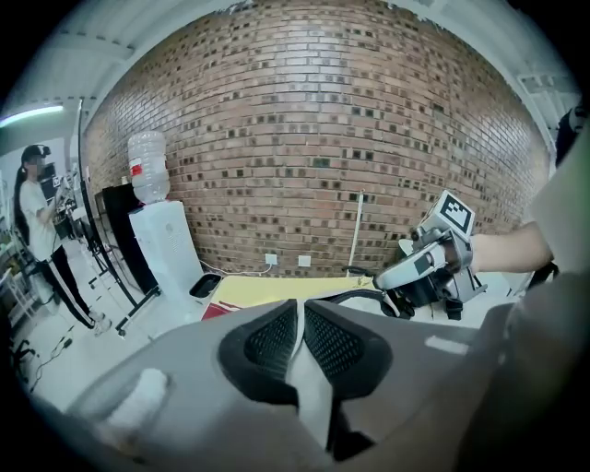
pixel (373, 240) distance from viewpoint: 0.886 m
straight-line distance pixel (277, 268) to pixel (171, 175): 1.109 m
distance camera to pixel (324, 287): 0.333 m
